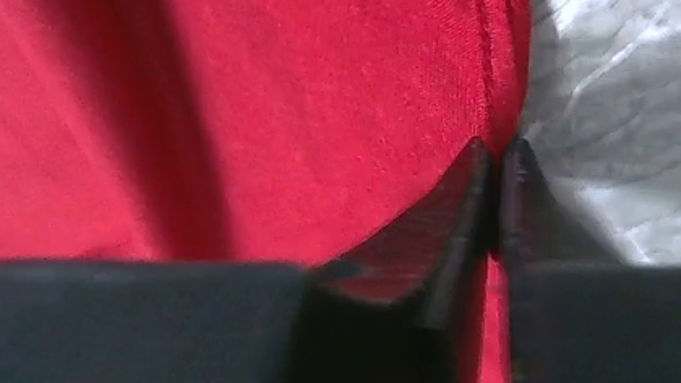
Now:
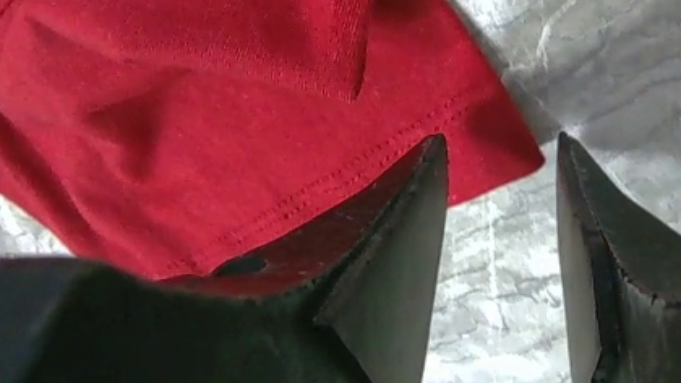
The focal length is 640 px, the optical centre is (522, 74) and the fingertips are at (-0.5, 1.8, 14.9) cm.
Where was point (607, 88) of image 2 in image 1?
[635, 157]
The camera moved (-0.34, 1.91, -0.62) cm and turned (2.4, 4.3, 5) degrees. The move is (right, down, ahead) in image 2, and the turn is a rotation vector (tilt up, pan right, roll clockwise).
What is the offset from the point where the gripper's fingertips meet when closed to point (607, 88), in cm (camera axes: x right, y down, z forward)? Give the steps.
Same point in image 1: (635, 157)
Lens distortion: small
Corrected for the turn = (635, 157) rotated by (-2.4, -4.3, -5) degrees = (595, 175)
Parallax in y = 175 - 88 = 87 px
Pixels from centre = 175 - 74 = 101 px
Depth = (focal length * move down - pixels from centre * move ahead) / parallax = (640 * 1.91 - 101 * (-0.62)) / 87 = (1222.4 - (-62.62)) / 87 = 1285.02 / 87 = 14.8 cm
Right of the camera = (x - centre x) * depth / focal length = (607 - 522) * 14.8 / 640 = 2.0 cm
Down from the camera = (y - centre y) * depth / focal length = (88 - 74) * 14.8 / 640 = 0.3 cm
From the fingertips = (right, down, depth) - fingertips = (2.0, 0.3, 14.8) - (-0.5, 1.8, 14.9) = (2.5, -1.5, -0.1) cm
Would the fingertips close on that exact spot? maybe
